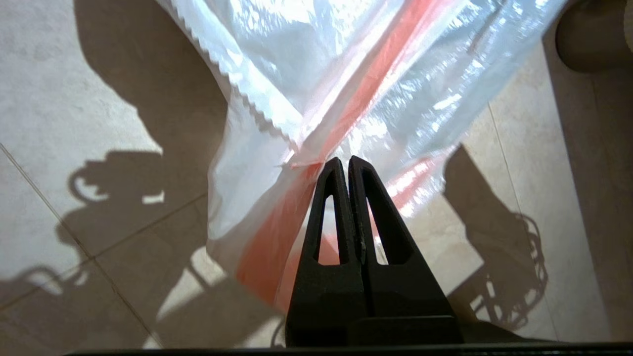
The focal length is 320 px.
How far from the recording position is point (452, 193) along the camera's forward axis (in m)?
0.535

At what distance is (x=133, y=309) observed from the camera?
0.364m

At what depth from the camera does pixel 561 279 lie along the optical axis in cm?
68.6

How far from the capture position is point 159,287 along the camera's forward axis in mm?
375

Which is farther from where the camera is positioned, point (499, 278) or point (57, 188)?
point (499, 278)

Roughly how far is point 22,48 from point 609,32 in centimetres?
83.0

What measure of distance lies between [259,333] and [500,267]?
1.514ft

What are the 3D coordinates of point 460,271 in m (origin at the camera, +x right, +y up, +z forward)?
(0.253, -0.157, 0.560)

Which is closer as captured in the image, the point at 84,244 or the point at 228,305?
the point at 84,244

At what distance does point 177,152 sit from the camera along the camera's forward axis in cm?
36.9

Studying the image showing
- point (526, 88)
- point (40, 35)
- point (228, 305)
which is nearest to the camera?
point (40, 35)

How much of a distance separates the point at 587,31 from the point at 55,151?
2.715ft

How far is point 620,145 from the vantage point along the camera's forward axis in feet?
2.399

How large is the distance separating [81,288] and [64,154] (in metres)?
0.144

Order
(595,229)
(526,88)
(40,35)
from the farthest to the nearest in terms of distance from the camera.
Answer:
(595,229)
(526,88)
(40,35)

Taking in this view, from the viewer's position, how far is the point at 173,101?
36.3 cm

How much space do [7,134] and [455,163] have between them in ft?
1.877

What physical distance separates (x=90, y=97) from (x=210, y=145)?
0.128m

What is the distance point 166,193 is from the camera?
36.9 centimetres

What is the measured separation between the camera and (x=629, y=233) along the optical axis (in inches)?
30.89

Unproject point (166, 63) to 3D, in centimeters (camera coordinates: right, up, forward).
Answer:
(-16.8, 13.4, 35.7)

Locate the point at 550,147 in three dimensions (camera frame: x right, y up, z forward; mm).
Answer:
(464, 69, 628)
